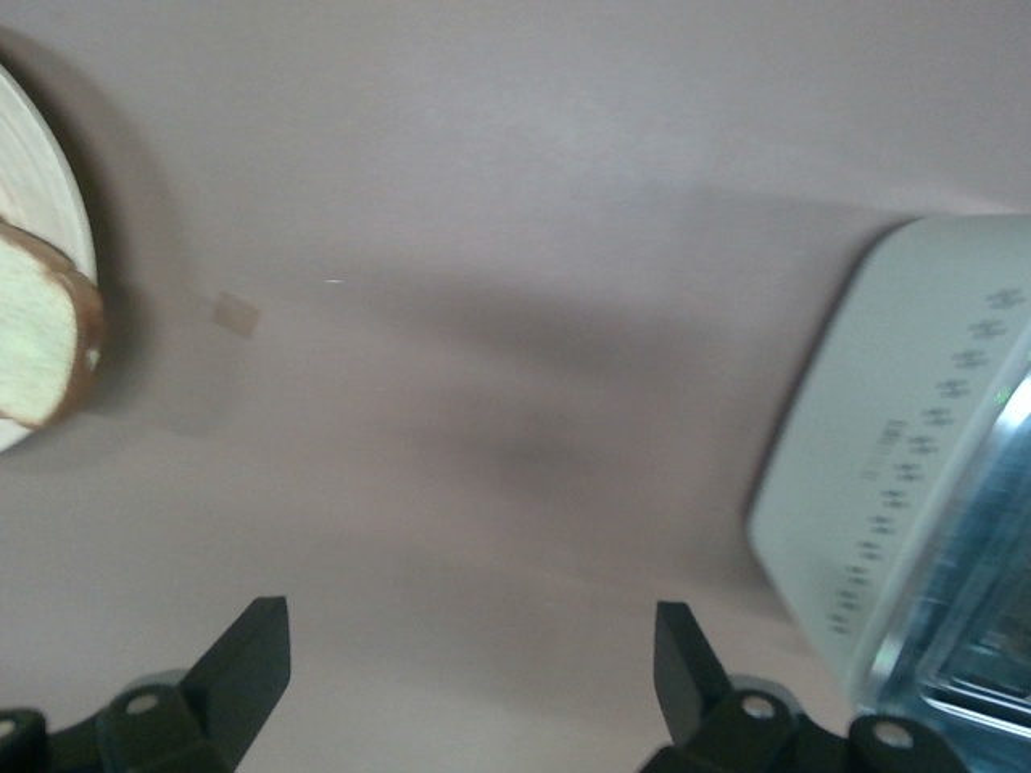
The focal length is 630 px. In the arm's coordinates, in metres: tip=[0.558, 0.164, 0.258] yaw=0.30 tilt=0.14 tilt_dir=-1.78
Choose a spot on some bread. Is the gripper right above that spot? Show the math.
Bread: at (52, 313)
Going straight down, the gripper lands at: (527, 384)
Gap right in the picture: about -0.272 m
Gap up in the picture: about 0.057 m
Picture right, in the arm's axes = (cos(yaw), sin(yaw)) = (cos(0.30), sin(0.30)) = (0.955, 0.296)
Picture up, in the arm's axes = (-sin(yaw), cos(yaw)) = (-0.296, 0.955)
Move = gap right * picture right + gap up * picture up = -0.272 * (0.955, 0.296) + 0.057 * (-0.296, 0.955) = (-0.277, -0.026) m
New position = tip + move = (0.558, 0.164) + (-0.277, -0.026) = (0.281, 0.138) m
Length of the move = sqrt((-0.277)^2 + (-0.026)^2) = 0.278 m
Lined up (within 0.02 m)? 0.278 >= 0.02, so no
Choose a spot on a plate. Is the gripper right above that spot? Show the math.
Plate: at (41, 200)
Going straight down, the gripper lands at: (527, 384)
Gap right in the picture: about -0.293 m
Gap up in the picture: about 0.122 m
Picture right, in the arm's axes = (cos(yaw), sin(yaw)) = (cos(0.30), sin(0.30)) = (0.955, 0.296)
Picture up, in the arm's axes = (-sin(yaw), cos(yaw)) = (-0.296, 0.955)
Move = gap right * picture right + gap up * picture up = -0.293 * (0.955, 0.296) + 0.122 * (-0.296, 0.955) = (-0.316, 0.030) m
New position = tip + move = (0.558, 0.164) + (-0.316, 0.030) = (0.242, 0.194) m
Length of the move = sqrt((-0.316)^2 + 0.030^2) = 0.317 m
Lined up (within 0.02 m)? 0.317 >= 0.02, so no
